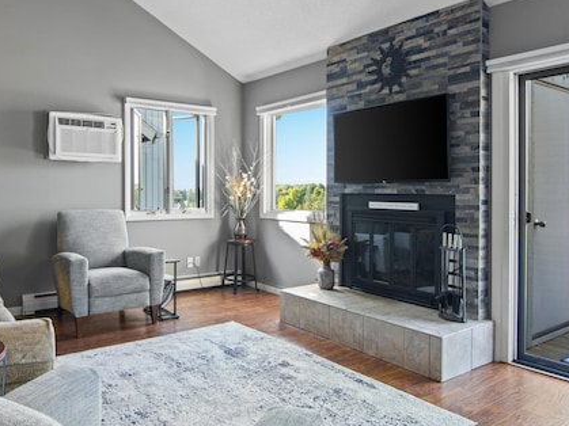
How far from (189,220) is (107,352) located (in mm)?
2218

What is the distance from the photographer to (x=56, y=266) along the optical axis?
3877 millimetres

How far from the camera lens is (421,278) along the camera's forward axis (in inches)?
155

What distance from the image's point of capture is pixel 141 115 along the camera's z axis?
200 inches

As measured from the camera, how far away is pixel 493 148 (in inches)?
140

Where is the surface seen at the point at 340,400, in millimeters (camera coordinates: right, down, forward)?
(298, 1039, 2775)

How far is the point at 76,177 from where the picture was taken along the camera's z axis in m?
4.58

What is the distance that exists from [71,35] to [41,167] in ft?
4.33

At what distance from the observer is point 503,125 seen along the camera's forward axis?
349cm

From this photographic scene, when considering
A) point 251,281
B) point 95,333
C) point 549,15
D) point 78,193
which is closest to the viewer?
point 549,15

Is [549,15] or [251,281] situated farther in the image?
[251,281]

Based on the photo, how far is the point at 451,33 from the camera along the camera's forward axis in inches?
142

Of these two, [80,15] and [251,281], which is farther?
[251,281]

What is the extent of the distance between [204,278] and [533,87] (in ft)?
12.1

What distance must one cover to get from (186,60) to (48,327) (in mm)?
3894

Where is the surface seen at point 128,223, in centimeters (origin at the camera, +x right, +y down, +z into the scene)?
(-164, 11, 494)

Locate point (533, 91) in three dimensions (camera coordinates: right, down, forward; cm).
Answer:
(176, -88, 366)

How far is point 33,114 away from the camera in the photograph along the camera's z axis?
4.29 m

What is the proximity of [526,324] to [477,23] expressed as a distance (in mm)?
2120

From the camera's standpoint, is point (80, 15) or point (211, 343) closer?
point (211, 343)

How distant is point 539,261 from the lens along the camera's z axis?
3.80m

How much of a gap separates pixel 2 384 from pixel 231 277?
3930 mm

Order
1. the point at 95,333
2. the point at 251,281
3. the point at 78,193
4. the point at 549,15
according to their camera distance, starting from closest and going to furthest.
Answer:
the point at 549,15, the point at 95,333, the point at 78,193, the point at 251,281
